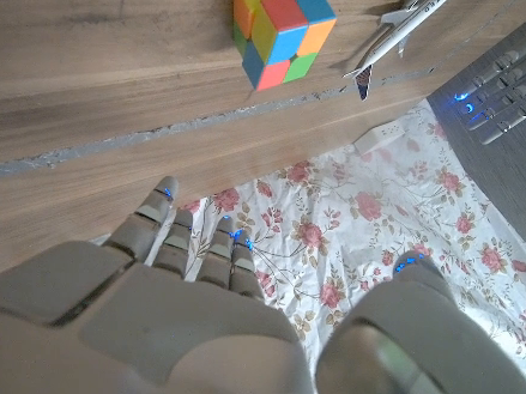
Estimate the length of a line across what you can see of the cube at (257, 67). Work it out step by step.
Physical size ≈ 3.3 cm
Edge pixels: (243, 61), (283, 80)
Apparent size = √((283 - 243)² + (80 - 61)²) = 44 px
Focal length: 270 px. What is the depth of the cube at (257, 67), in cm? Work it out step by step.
Distance = focal length · physical size / apparent size = 270 · 3.3 / 44 = 20.2 cm
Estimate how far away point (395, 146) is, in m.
0.851
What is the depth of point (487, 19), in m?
0.447
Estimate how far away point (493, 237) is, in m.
0.813
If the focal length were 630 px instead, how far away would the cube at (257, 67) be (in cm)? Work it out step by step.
Distance = focal length · physical size / apparent size = 630 · 3.3 / 44 = 47.2 cm
